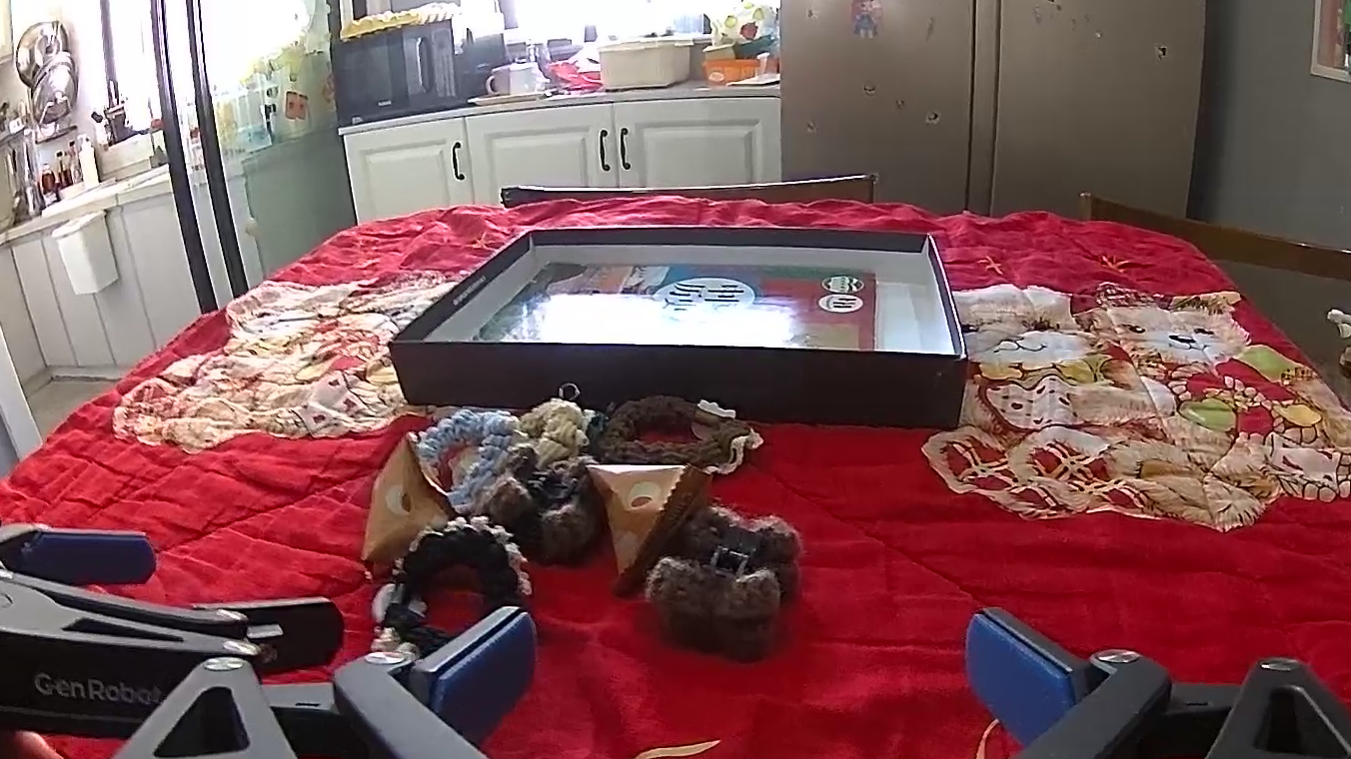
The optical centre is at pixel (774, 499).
Prompt: Identify the fuzzy brown clip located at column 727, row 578 and give its position relative to the camera as x, y, z in metres, using the axes x right, y down, z forward.
Response: (-0.009, 0.048, 0.246)

